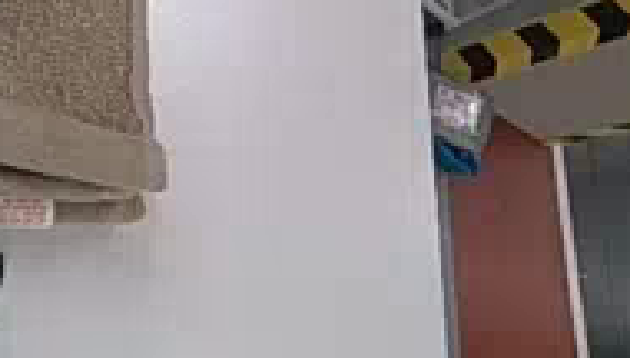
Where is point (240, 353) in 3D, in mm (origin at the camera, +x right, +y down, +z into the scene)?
(-27, 62, 259)

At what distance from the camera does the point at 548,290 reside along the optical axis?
2692 millimetres

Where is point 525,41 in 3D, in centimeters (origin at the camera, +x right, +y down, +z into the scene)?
(59.8, -39.7, 210.5)

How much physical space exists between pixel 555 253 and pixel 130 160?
2.773m

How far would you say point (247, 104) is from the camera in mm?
286

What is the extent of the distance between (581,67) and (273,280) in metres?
2.081

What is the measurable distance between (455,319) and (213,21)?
6.402 feet

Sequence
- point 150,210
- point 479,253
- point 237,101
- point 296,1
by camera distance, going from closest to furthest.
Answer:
point 150,210, point 237,101, point 296,1, point 479,253

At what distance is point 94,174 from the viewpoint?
190 millimetres

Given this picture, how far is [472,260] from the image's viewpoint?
2.273 m

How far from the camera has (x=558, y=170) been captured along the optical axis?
2.984 meters

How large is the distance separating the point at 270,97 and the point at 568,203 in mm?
2904

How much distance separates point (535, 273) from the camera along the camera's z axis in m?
2.616

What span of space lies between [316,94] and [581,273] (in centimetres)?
288.4

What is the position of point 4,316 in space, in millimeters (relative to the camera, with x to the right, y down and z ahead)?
(-86, 38, 194)

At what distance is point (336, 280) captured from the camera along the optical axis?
308 millimetres

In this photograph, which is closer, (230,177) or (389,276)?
(230,177)

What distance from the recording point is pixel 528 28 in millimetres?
2085

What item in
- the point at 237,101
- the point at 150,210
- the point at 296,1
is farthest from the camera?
the point at 296,1

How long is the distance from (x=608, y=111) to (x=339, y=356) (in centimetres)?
240.4

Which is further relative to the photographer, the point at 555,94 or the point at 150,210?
the point at 555,94

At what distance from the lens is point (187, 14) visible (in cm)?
27.1
